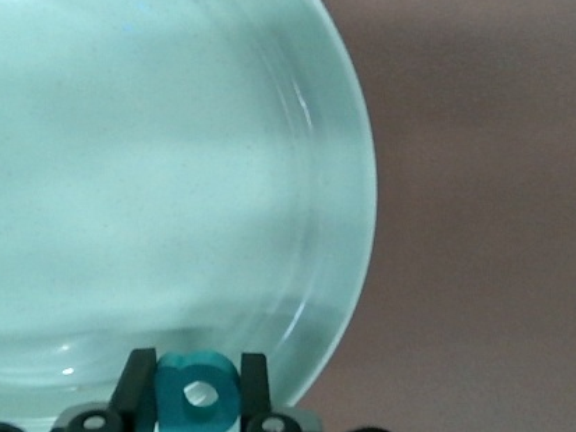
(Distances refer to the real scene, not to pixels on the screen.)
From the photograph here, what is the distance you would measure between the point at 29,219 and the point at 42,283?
0.02 m

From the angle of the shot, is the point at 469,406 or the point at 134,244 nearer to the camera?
the point at 134,244

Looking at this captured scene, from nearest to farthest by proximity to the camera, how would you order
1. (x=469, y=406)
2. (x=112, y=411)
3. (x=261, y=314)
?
(x=112, y=411)
(x=261, y=314)
(x=469, y=406)

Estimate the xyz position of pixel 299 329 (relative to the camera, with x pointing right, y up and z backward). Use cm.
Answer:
(0.3, -3.3, -16.1)

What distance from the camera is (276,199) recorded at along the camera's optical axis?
0.15m

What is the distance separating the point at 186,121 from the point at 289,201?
0.04 metres

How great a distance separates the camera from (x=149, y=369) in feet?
0.48

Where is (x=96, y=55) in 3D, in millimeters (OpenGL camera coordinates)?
(-49, 41, -132)

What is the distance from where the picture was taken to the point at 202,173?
0.15 metres

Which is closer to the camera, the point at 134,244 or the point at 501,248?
the point at 134,244

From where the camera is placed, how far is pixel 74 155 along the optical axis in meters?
0.14

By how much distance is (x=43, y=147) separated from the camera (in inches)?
5.49

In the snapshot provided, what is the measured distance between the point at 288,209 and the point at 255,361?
4.3cm

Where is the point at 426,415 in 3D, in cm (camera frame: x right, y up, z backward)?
(5.0, -7.3, -20.7)

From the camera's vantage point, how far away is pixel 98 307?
16.2 centimetres

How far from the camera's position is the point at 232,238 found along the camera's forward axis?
0.16m

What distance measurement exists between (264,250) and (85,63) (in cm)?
7.1

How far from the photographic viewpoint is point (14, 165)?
0.14 meters

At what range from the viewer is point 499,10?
0.496ft

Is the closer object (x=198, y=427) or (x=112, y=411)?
(x=112, y=411)

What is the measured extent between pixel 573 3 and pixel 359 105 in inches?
2.97

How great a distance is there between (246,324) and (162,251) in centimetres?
3.4

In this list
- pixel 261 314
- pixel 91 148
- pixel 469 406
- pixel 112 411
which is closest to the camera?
pixel 112 411
